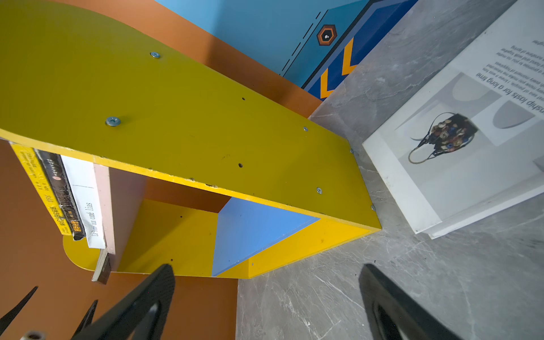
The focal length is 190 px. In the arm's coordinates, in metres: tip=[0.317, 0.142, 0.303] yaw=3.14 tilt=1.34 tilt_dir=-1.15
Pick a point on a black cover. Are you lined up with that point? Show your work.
Black cover: pixel (51, 162)
Going straight down, the gripper lands at: (490, 293)
Error right in the image: about -0.116 m
Error up in the image: about 0.087 m
Image right, in the arm's axes = (cos(yaw), sin(yaw)) = (cos(3.14), sin(3.14)) = (-1.000, 0.002)
Image up, in the arm's axes = (-sin(yaw), cos(yaw)) = (-0.002, -1.000)
Move = error right * image right + error up * image up = -0.116 * (-1.000, 0.002) + 0.087 * (-0.002, -1.000) = (0.116, -0.087) m
Goal = tip + move = (0.317, 0.142) + (0.116, -0.087) = (0.433, 0.055) m
Distance to move = sqrt(0.116^2 + (-0.087)^2) = 0.145 m
Lined up (within 0.02 m)? 0.145 >= 0.02, so no
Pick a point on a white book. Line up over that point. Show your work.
White book: pixel (80, 169)
Going straight down, the gripper lands at: (490, 293)
Error right in the image: about -0.121 m
Error up in the image: about 0.089 m
Image right, in the arm's axes = (cos(yaw), sin(yaw)) = (cos(3.14), sin(3.14)) = (-1.000, 0.002)
Image up, in the arm's axes = (-sin(yaw), cos(yaw)) = (-0.002, -1.000)
Move = error right * image right + error up * image up = -0.121 * (-1.000, 0.002) + 0.089 * (-0.002, -1.000) = (0.121, -0.089) m
Goal = tip + move = (0.317, 0.142) + (0.121, -0.089) = (0.438, 0.053) m
Distance to move = sqrt(0.121^2 + (-0.089)^2) = 0.150 m
Lined up before the move (within 0.02 m)? 0.150 >= 0.02, so no
